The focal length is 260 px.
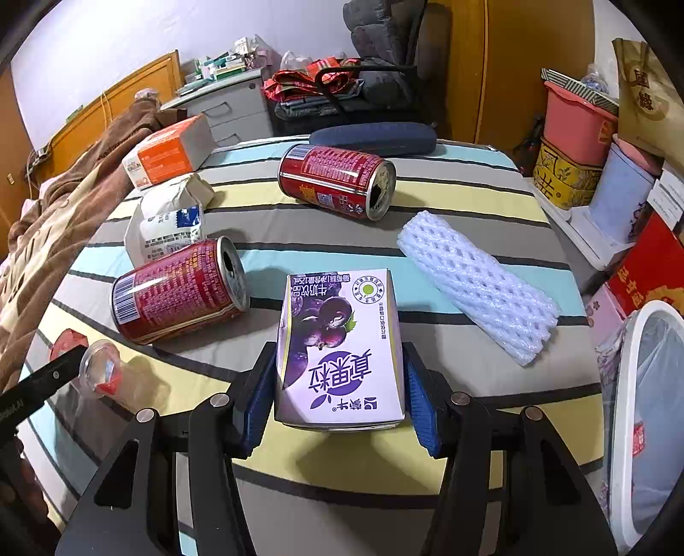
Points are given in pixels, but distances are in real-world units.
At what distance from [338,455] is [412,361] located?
0.06m

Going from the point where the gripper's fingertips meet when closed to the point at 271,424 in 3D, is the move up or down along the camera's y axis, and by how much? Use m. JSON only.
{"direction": "down", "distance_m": 0.035}

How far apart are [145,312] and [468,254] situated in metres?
0.18

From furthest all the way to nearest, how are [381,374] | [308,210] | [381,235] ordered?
[308,210]
[381,235]
[381,374]

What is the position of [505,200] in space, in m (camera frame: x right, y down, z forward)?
(0.162, -0.079, 0.204)

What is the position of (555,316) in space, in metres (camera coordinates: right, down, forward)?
(0.109, 0.016, 0.095)

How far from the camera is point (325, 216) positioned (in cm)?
21.0

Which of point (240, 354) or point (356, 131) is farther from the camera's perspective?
point (356, 131)

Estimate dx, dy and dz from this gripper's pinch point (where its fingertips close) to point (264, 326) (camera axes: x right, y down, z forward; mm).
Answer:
(-43, -11, 24)

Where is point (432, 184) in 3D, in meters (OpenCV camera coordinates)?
(0.093, -0.095, 0.226)

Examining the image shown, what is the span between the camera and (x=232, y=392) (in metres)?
0.08

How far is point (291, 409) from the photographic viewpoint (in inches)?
3.52

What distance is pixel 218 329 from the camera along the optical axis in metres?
0.15

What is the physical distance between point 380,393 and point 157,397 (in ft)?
0.45

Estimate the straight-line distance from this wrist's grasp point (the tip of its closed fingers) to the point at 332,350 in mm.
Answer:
32

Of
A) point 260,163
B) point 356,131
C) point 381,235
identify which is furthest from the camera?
point 260,163

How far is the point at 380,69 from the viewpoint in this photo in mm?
516

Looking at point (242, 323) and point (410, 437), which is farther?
point (242, 323)

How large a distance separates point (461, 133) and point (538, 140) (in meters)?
0.28

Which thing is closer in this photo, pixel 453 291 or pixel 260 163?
pixel 453 291

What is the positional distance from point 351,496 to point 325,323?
0.273 ft

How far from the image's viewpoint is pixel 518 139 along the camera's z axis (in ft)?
1.93

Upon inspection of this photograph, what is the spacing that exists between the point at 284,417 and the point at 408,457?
0.06 m

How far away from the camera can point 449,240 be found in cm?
13.9

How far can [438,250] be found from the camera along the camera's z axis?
0.14 m

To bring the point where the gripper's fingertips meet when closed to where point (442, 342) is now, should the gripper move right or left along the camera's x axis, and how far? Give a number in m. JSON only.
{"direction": "right", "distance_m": 0.058}

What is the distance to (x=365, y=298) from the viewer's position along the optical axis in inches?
4.34
